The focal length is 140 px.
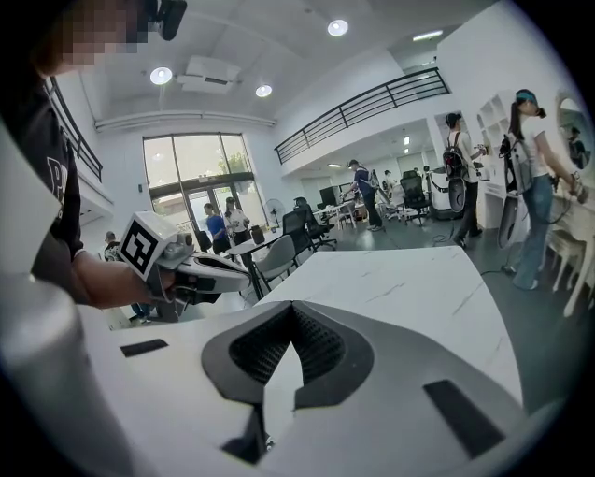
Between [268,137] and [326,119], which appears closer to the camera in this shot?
[326,119]

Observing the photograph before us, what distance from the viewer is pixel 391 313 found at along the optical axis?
0.963 feet

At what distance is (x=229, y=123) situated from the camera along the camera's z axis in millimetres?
4006

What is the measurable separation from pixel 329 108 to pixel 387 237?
14.087ft

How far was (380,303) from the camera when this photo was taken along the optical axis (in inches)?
13.35

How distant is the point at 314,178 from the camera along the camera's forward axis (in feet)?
23.027

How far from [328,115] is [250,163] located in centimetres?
325.7

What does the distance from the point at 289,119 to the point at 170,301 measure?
648.4cm

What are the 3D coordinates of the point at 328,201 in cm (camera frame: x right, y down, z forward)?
(73.6, -87.7, 325.9)

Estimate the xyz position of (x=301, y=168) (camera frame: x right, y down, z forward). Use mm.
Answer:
(155, -2758, 5237)

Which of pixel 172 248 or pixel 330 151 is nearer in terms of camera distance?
pixel 172 248

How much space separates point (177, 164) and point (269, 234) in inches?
157.18

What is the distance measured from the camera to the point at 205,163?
3779mm

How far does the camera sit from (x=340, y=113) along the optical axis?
11.052 ft

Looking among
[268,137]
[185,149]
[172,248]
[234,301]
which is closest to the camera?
[172,248]

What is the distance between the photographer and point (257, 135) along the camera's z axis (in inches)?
191.08

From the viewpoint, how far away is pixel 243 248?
5.475 ft

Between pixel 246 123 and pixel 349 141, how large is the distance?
408.2 cm

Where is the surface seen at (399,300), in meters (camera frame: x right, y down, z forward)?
(0.275, 0.170, 0.320)

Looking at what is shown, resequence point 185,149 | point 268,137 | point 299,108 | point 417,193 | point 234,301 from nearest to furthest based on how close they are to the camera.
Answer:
point 234,301, point 417,193, point 185,149, point 299,108, point 268,137

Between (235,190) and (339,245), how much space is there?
3.951 meters

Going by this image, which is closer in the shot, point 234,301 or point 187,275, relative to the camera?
point 187,275

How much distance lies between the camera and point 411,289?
1.097 feet
